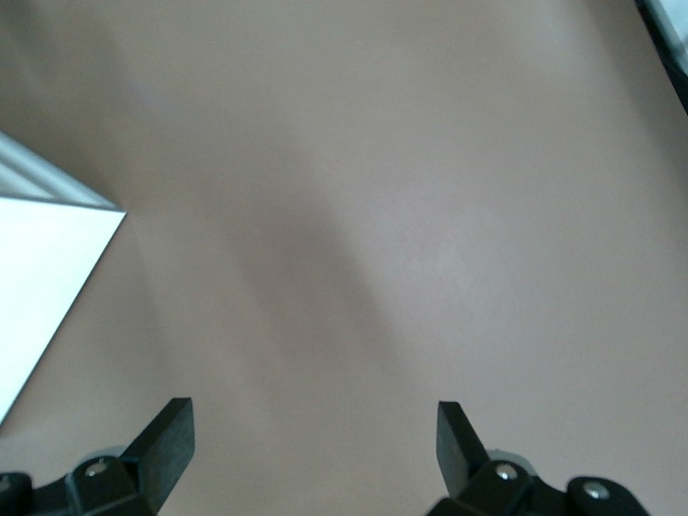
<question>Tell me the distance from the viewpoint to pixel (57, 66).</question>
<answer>about 48.7 cm</answer>
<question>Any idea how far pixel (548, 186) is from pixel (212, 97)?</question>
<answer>about 38.9 cm</answer>
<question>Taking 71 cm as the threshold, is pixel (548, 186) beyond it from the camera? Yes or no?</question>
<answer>no</answer>
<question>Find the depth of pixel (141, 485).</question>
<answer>about 11.3 cm</answer>
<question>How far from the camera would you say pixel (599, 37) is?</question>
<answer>about 43.7 cm</answer>
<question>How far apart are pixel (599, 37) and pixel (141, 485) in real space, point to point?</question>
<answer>about 54.7 cm</answer>
